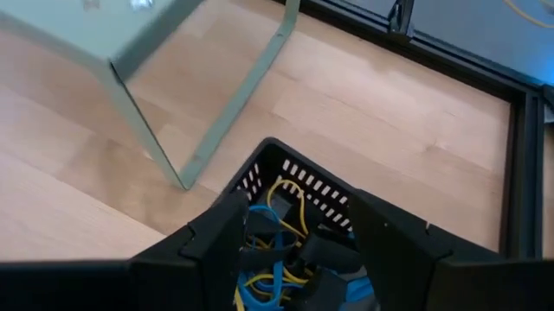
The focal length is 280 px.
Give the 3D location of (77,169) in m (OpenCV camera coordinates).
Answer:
(-0.162, 0.013, 0.228)

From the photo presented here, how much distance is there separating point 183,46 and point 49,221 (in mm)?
199

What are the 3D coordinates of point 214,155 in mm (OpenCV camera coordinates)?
(-54, 1, 249)

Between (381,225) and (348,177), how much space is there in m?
0.177

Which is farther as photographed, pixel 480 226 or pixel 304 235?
pixel 480 226

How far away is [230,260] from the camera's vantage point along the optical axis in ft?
0.260

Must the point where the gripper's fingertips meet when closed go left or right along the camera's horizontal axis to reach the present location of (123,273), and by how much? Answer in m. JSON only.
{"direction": "left", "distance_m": 0.029}

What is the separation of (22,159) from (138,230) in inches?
4.48

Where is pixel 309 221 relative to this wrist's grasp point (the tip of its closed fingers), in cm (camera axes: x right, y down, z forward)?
(1.5, 3.2, 10.4)

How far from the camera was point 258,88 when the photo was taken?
11.20 inches

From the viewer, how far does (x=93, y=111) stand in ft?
0.826

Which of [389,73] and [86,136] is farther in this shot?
[389,73]

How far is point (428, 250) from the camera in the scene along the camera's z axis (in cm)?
6.2

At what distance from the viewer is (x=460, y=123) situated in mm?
298

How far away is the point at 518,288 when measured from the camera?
42mm

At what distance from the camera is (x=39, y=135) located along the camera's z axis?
9.31 inches

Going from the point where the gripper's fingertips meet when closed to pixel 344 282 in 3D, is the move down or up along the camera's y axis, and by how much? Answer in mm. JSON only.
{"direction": "down", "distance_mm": 65}

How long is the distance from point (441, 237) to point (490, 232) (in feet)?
0.795

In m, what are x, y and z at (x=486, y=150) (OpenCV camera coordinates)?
(0.216, -0.004, 0.287)

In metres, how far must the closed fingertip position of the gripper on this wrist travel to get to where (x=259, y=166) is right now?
0.099

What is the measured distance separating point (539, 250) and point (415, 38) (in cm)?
23.6

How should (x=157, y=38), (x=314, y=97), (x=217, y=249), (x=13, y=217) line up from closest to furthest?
(x=217, y=249)
(x=157, y=38)
(x=13, y=217)
(x=314, y=97)

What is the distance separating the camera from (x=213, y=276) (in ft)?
0.214

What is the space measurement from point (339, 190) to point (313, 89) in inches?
5.27

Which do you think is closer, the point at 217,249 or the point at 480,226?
the point at 217,249

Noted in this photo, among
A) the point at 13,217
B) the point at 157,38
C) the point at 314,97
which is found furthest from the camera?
the point at 314,97

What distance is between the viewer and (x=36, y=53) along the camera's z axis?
0.270 meters
